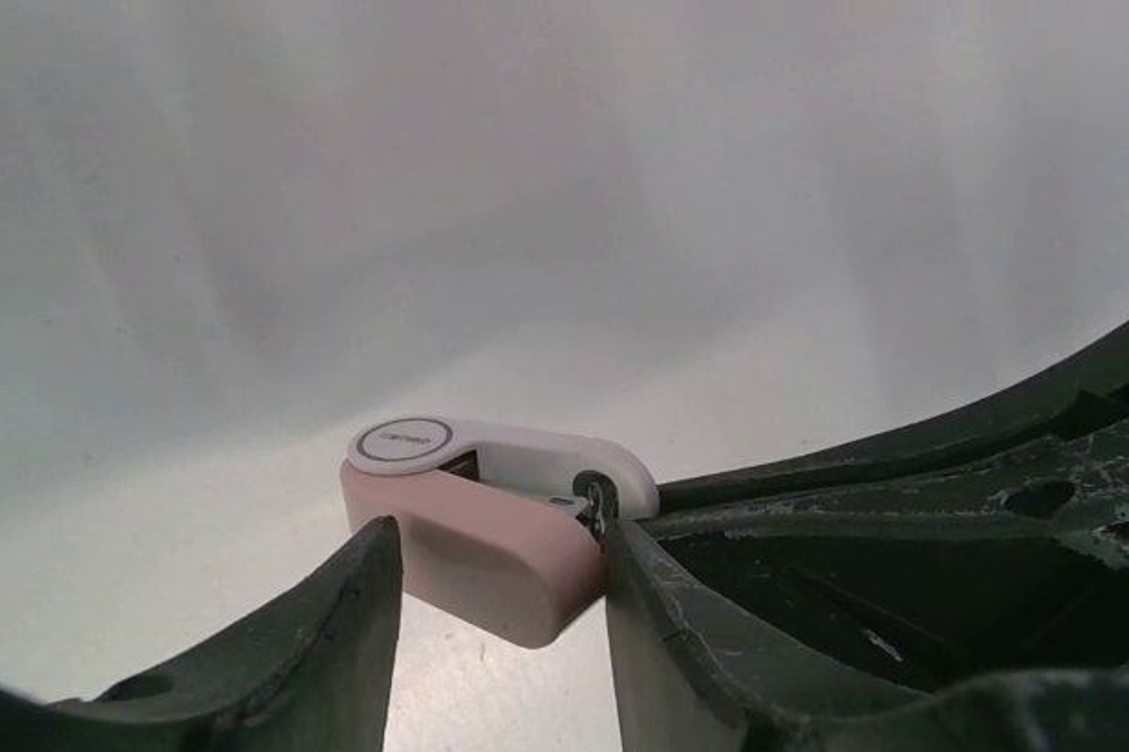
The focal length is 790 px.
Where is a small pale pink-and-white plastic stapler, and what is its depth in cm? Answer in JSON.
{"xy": [502, 498], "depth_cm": 14.9}
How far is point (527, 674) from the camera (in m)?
0.255
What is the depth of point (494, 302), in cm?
24.4
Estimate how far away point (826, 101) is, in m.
0.304
